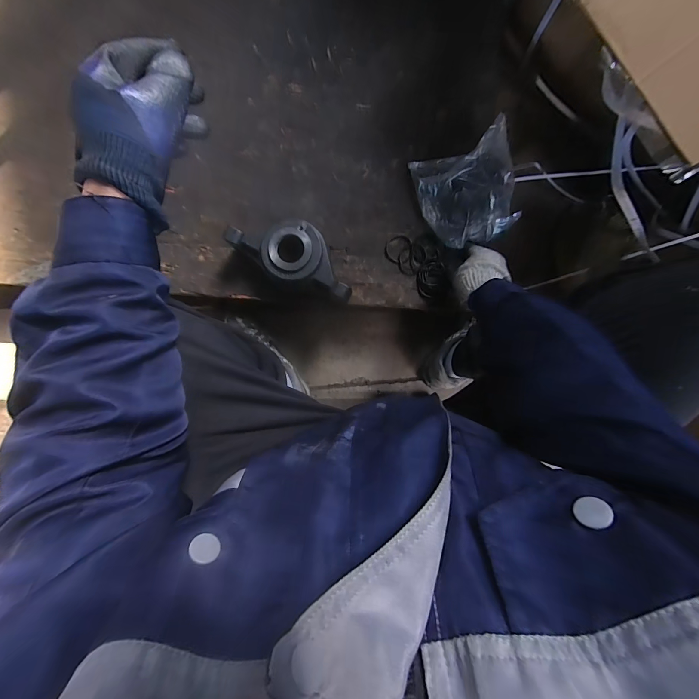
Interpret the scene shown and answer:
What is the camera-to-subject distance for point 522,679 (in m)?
0.13

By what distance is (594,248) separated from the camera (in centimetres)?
70.2

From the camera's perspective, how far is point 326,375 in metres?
0.78

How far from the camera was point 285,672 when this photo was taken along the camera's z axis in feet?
0.40

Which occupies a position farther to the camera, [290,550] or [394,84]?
[394,84]

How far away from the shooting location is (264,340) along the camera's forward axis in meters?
0.72

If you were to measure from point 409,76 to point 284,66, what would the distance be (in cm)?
23.9

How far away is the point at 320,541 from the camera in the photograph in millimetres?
190

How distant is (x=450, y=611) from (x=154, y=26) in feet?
3.20

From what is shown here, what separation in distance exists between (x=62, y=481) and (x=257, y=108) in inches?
27.44

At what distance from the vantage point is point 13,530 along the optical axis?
204 millimetres

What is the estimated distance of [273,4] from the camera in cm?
64.2

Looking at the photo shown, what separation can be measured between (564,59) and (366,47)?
404 millimetres

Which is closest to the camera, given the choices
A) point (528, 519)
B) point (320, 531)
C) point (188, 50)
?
point (528, 519)

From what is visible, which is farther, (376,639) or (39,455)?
(39,455)

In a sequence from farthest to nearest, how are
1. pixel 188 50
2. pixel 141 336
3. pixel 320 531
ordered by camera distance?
pixel 188 50 → pixel 141 336 → pixel 320 531

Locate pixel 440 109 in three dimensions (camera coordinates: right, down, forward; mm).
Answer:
(178, -469, 659)

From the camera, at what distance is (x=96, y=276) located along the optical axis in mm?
236

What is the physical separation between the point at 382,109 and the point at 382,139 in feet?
0.18

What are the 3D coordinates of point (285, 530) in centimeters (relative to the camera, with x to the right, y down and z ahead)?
(-3.7, 10.6, 19.6)

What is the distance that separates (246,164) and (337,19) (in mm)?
329

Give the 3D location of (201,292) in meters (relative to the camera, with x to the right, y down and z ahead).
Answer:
(-0.289, -0.110, 0.659)
